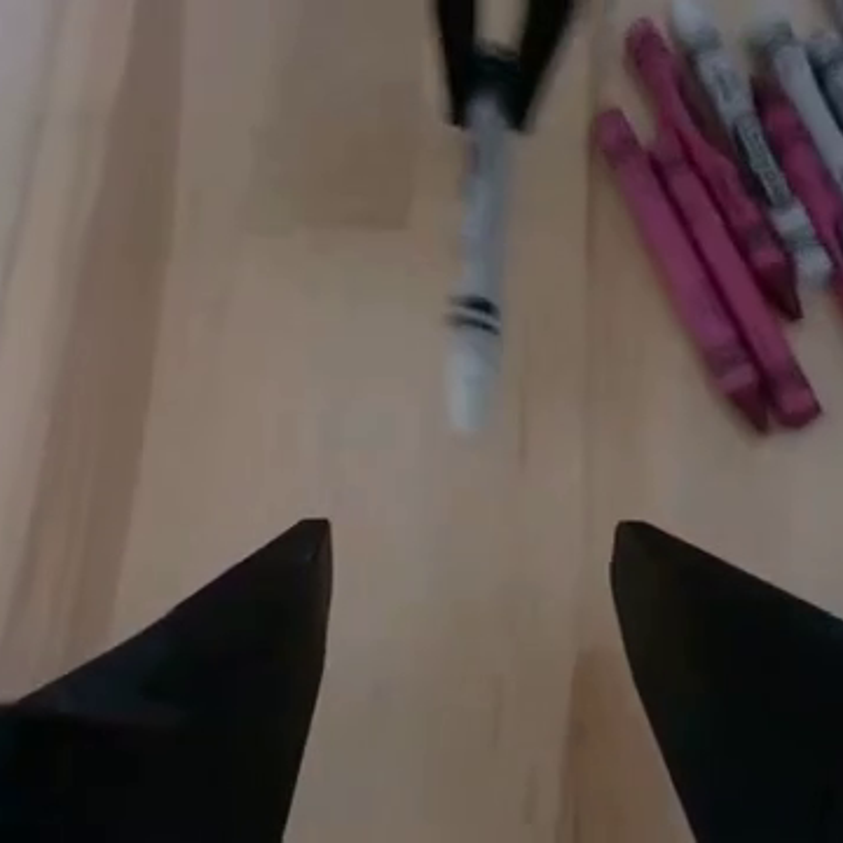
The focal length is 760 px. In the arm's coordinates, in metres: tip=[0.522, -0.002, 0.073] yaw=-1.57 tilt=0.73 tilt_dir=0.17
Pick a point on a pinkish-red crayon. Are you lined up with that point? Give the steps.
Pinkish-red crayon: at (656, 66)
Spot straight below the gripper: (501, 617)
Offset right in the picture ≈ 0.048 m
Offset up in the picture ≈ 0.137 m
Picture right, in the arm's axes = (cos(yaw), sin(yaw)) = (cos(-1.57), sin(-1.57)) = (0.001, -1.000)
Picture up, in the arm's axes = (-sin(yaw), cos(yaw)) = (1.000, 0.001)
Move = offset right × picture right + offset up × picture up = 0.048 × (0.001, -1.000) + 0.137 × (1.000, 0.001) = (0.137, -0.048) m
New position = tip + move = (0.522, -0.002) + (0.137, -0.048) = (0.659, -0.050) m
Length of the move = √(0.137² + (-0.048)²) = 0.145 m
Lined up (within 0.02 m)? 0.145 ≥ 0.02, so no
